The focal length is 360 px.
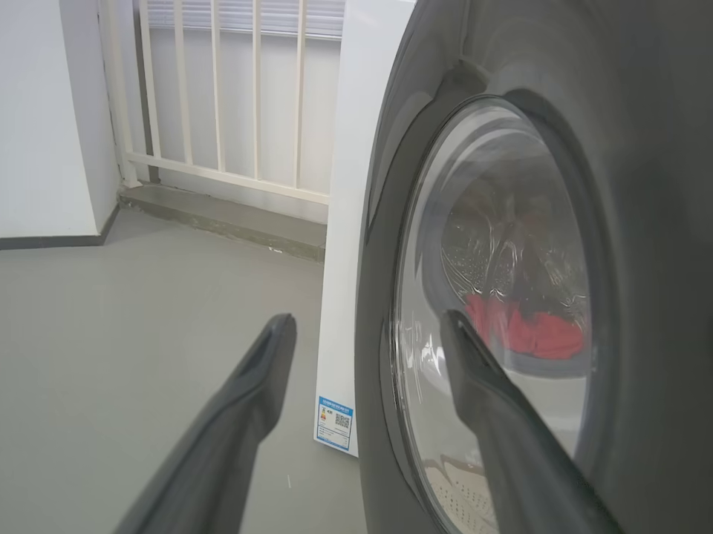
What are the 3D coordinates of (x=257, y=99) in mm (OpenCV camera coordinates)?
(-384, -655, 1468)

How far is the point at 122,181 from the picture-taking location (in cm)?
182.2

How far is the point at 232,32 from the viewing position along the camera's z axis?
141.5cm

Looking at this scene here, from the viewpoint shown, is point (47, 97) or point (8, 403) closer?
point (8, 403)

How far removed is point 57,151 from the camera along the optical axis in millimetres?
1321

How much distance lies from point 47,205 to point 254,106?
847 millimetres

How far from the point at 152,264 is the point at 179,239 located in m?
0.250

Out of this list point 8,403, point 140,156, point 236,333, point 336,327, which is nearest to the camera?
point 336,327

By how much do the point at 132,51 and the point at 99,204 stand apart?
0.650 meters

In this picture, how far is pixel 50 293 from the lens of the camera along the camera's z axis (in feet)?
3.690

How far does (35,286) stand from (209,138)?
0.849 metres

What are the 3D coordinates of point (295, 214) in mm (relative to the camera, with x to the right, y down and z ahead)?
(-270, -231, 1667)

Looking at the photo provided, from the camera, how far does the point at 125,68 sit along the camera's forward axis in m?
1.595

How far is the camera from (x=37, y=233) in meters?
1.411

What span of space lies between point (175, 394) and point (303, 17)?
4.148 feet

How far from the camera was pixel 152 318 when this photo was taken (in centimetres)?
104.5

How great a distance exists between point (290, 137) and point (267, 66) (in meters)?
0.265

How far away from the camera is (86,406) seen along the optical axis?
2.422 ft

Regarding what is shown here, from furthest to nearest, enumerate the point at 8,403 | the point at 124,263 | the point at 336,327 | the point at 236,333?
1. the point at 124,263
2. the point at 236,333
3. the point at 8,403
4. the point at 336,327

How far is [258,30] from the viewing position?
136.6 cm

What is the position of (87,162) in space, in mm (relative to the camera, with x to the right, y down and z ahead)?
(-999, -390, 1404)

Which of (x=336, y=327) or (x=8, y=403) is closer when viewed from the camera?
(x=336, y=327)

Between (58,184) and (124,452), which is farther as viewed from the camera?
(58,184)
